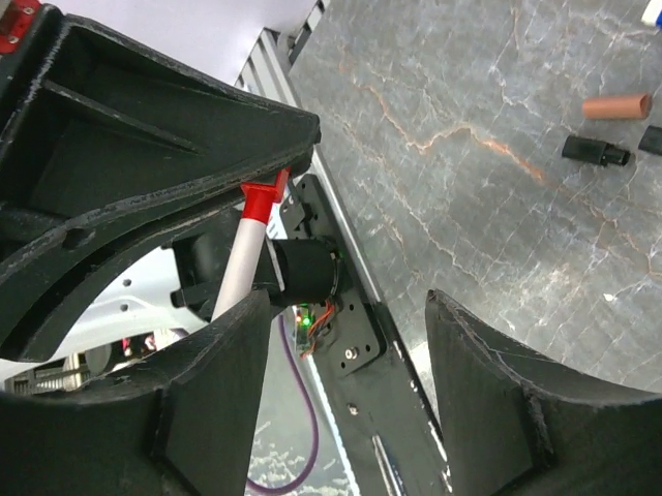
* **distance camera to point 293,173:** 160 mm.
* **point 342,440 depth value:** 425 mm.
* **Euclidean distance point 429,226 to point 58,53:** 269 mm.
* **viewer distance to point 429,226:** 347 mm.
* **farther one between point 58,53 and point 620,292:** Point 620,292.
* **Euclidean distance point 342,440 to point 470,57:** 351 mm.
